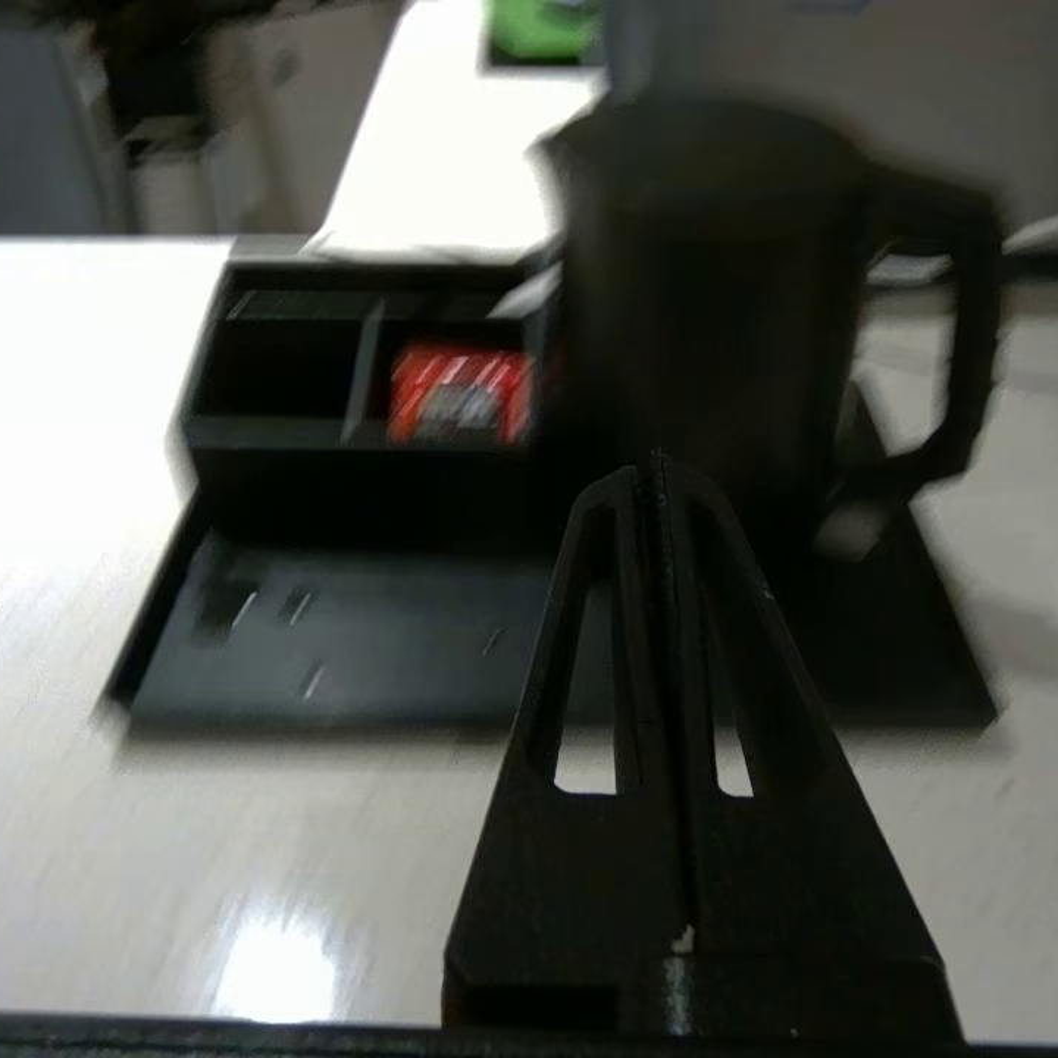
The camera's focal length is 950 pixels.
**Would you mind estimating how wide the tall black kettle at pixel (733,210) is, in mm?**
Around 164 mm, I'd say.

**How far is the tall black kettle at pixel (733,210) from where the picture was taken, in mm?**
It's 311 mm away.

